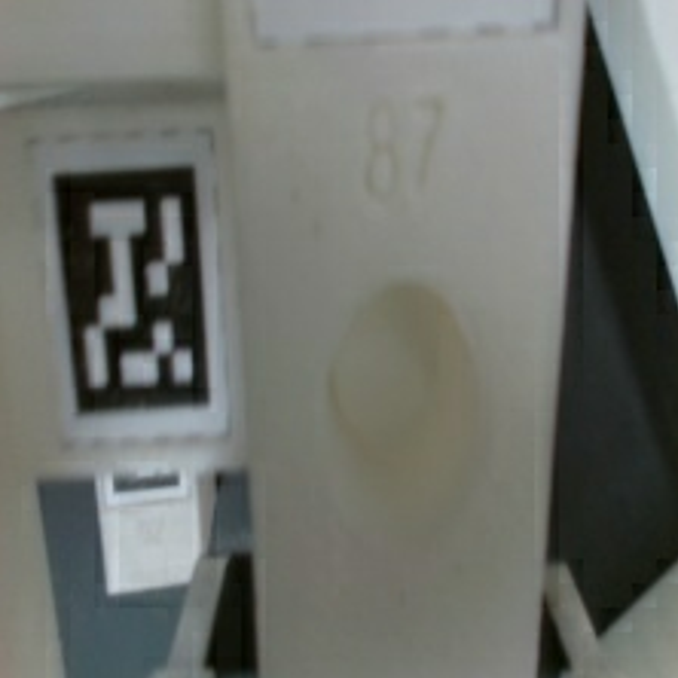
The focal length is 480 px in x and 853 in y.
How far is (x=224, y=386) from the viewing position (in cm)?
7.9

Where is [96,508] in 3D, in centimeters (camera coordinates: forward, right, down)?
(18.8, -9.3, 3.7)

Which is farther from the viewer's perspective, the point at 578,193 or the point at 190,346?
the point at 578,193

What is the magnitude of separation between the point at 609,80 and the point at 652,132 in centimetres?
1.7

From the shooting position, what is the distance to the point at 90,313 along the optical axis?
76mm

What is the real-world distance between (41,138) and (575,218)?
0.520ft

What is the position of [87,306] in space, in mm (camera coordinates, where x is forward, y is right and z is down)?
(75, -39, -3)

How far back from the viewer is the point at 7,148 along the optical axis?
73mm

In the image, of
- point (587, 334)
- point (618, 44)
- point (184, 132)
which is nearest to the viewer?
point (184, 132)

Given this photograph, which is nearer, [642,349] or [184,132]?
[184,132]

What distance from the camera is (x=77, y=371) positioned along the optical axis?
2.99 inches

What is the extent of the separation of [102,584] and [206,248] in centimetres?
15.2

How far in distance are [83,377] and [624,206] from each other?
16.8cm

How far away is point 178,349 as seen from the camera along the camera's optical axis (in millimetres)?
78

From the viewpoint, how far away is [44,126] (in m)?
0.072

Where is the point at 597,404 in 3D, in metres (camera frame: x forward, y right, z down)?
(0.180, 0.097, 0.014)

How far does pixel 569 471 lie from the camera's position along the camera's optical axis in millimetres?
185

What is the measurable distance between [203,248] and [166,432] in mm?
18

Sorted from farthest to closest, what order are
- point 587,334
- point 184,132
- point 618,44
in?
point 587,334
point 618,44
point 184,132

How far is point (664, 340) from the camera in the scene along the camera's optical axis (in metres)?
0.176

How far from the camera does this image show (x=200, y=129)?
0.240 feet

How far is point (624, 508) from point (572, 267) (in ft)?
0.203

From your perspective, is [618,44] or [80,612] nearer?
[618,44]
